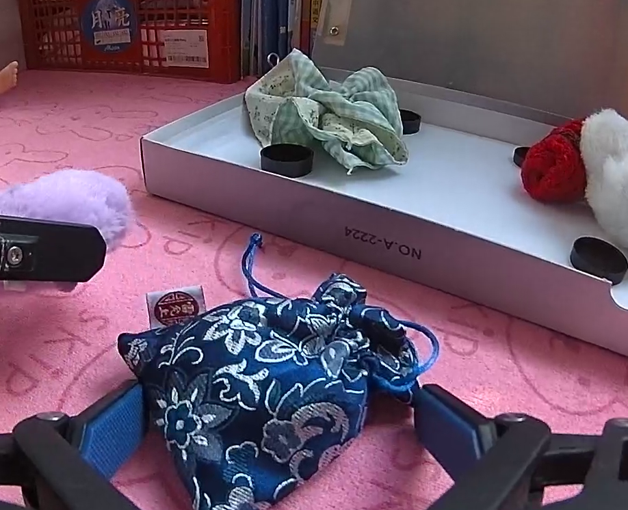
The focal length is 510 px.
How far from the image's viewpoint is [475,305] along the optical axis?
21.9 cm

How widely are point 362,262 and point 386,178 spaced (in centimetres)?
10.2

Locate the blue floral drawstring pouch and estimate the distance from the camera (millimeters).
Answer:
[271,385], 122 millimeters

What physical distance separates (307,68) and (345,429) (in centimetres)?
27.5

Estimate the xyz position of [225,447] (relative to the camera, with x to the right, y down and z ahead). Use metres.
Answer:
(-0.022, 0.048, 0.118)

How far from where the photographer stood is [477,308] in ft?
0.71

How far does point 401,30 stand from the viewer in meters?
0.42

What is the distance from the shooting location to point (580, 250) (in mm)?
243

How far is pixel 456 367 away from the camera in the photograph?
187 millimetres

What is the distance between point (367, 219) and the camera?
22.5cm

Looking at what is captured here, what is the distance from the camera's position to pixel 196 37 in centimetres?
51.0

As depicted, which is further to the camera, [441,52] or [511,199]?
[441,52]

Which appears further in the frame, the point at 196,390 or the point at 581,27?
the point at 581,27

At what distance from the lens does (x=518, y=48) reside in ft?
1.24

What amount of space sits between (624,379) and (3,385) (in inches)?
9.98

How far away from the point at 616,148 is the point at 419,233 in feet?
0.45

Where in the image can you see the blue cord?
(247, 272)

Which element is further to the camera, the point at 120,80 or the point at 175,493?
the point at 120,80

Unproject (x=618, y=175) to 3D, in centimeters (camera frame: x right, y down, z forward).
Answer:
(16.4, -4.3, 23.6)
